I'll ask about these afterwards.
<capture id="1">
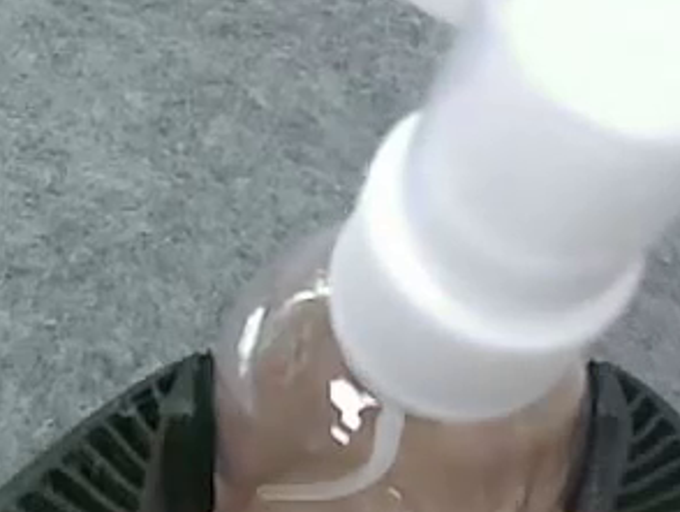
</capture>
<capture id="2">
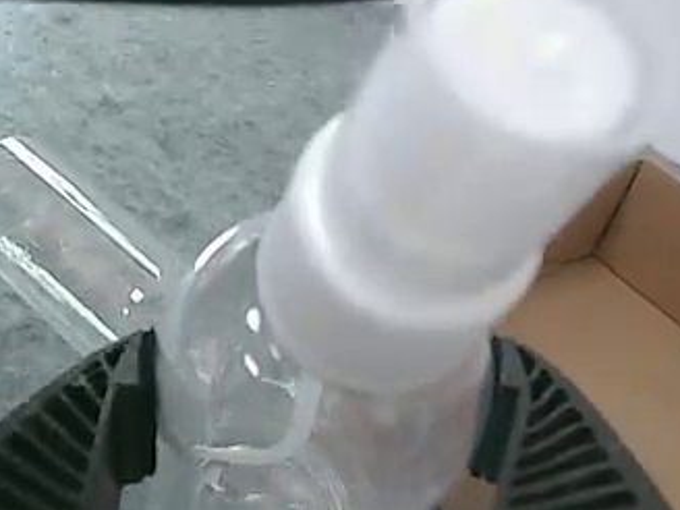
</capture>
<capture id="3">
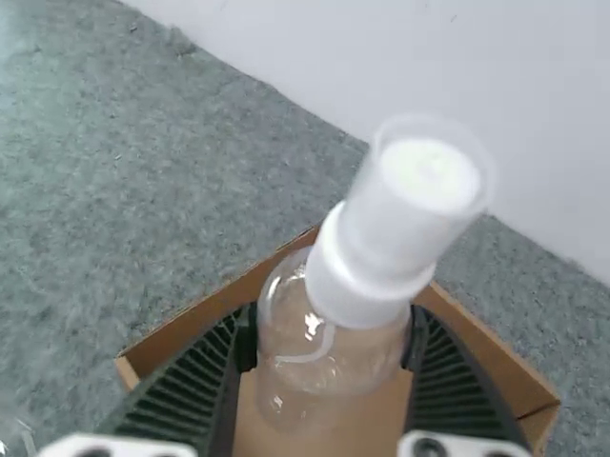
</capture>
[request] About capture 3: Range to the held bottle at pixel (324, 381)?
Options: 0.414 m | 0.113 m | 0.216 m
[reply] 0.113 m
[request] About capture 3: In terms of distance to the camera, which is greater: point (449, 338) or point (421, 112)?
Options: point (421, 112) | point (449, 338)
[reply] point (421, 112)
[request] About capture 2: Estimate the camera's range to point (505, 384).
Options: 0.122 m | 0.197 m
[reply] 0.122 m
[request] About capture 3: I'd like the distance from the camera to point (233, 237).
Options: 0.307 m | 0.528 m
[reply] 0.307 m
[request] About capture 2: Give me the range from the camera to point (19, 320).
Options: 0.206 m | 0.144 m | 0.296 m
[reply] 0.296 m
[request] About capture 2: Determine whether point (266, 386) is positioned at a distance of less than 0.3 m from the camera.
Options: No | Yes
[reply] Yes
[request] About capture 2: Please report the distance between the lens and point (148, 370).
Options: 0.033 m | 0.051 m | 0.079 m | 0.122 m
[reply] 0.122 m
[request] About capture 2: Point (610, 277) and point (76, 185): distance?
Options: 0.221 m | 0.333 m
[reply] 0.221 m
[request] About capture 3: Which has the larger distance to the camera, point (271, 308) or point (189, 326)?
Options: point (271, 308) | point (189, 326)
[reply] point (189, 326)
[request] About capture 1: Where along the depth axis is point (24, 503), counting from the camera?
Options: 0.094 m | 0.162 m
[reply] 0.094 m
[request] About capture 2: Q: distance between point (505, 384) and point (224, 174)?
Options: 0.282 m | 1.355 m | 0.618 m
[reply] 0.282 m
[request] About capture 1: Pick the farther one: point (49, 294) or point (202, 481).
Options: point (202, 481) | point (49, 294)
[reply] point (49, 294)
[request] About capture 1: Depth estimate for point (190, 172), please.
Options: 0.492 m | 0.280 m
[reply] 0.280 m
